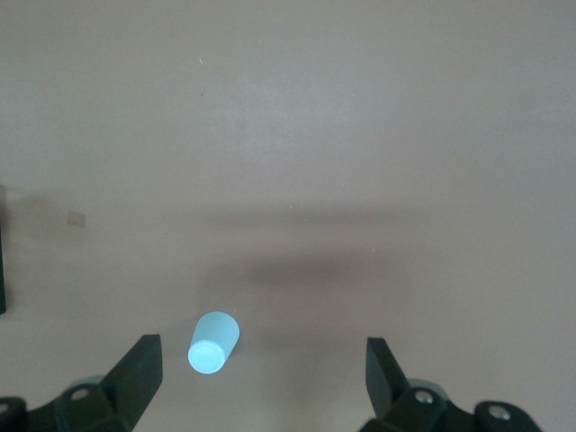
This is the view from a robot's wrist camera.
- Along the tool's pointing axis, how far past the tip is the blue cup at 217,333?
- Looks like 371 millimeters.
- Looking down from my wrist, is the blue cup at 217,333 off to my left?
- yep
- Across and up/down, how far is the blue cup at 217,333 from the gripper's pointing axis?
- Move the gripper 101 millimeters left and 168 millimeters down.
